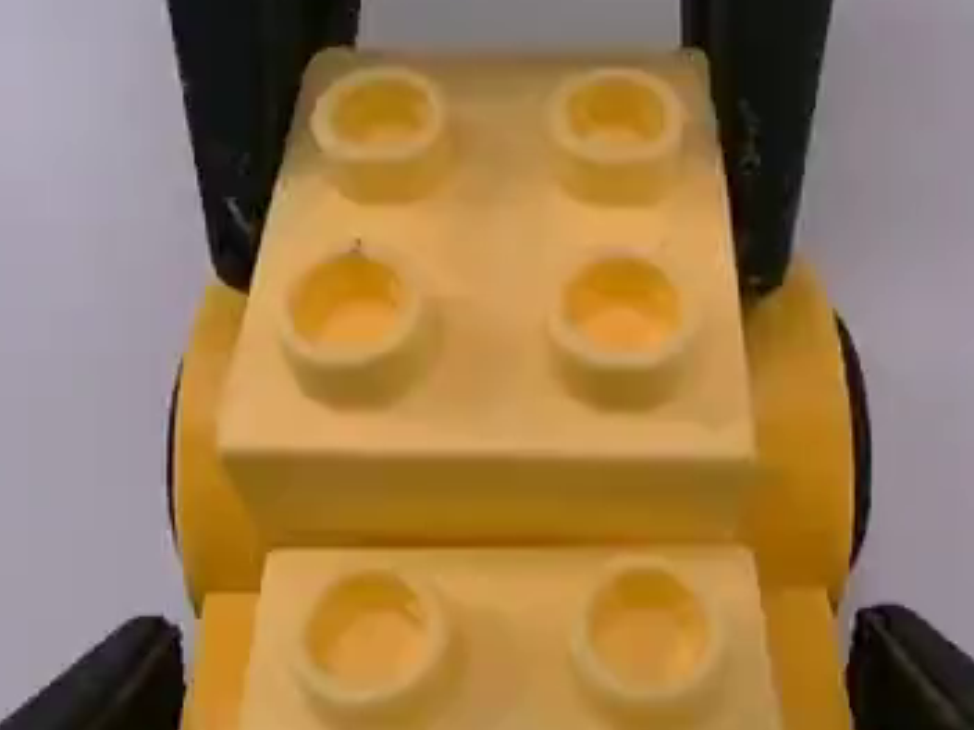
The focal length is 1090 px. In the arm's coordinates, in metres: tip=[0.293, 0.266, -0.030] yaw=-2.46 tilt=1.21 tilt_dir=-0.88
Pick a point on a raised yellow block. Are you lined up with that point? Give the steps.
Raised yellow block: pixel (495, 401)
Going straight down, the gripper lands at: (527, 675)
Gap right in the image: about -0.002 m
Gap up in the image: about 0.003 m
Image right, in the arm's axes = (cos(yaw), sin(yaw)) = (cos(-2.46), sin(-2.46)) = (-0.777, -0.630)
Image up, in the arm's axes = (-sin(yaw), cos(yaw)) = (0.630, -0.777)
Move = gap right * image right + gap up * image up = -0.002 * (-0.777, -0.630) + 0.003 * (0.630, -0.777) = (0.003, -0.001) m
New position = tip + move = (0.293, 0.266) + (0.003, -0.001) = (0.296, 0.265) m
Length of the move = sqrt(0.003^2 + (-0.001)^2) = 0.003 m
Lined up (within 0.02 m)? 0.003 < 0.02, so yes
